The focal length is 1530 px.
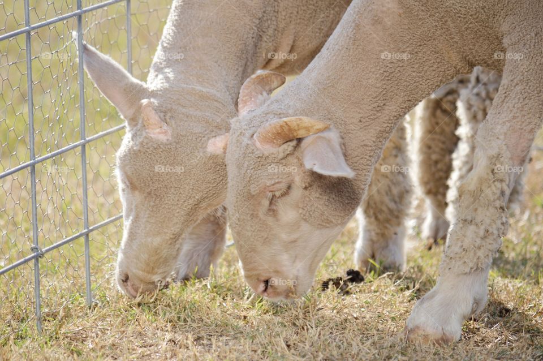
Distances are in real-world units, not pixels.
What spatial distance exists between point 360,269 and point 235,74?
2.30 metres

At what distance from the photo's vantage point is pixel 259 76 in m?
7.40

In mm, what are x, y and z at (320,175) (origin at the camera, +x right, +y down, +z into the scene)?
(220, -24, 6793)

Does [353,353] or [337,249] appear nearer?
[353,353]

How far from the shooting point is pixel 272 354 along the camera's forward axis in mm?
6520

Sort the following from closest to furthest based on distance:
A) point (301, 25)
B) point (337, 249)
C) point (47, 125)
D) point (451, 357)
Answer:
point (451, 357) → point (301, 25) → point (337, 249) → point (47, 125)

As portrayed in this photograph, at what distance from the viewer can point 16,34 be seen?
6.61m

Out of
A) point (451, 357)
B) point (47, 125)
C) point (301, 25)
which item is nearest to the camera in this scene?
point (451, 357)

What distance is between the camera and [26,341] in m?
6.88

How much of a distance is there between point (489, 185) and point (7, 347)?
2.27m

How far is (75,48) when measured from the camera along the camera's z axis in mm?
8187

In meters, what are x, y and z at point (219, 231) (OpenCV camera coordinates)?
(-0.31, 0.30, 9.08)

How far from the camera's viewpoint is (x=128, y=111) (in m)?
7.44

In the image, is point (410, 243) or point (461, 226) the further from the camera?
point (410, 243)

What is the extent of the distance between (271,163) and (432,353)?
3.54 ft

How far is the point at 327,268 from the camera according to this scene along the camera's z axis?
30.5 feet

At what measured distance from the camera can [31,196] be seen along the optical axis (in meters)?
7.34

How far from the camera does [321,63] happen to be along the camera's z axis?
7230 millimetres

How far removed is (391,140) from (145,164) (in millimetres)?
3046

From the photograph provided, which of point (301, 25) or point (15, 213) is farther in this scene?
point (15, 213)

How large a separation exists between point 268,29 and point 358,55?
4.84ft

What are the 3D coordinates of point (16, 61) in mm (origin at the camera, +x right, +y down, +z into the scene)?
(-1170, -547, 7008)

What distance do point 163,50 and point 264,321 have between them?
1572mm
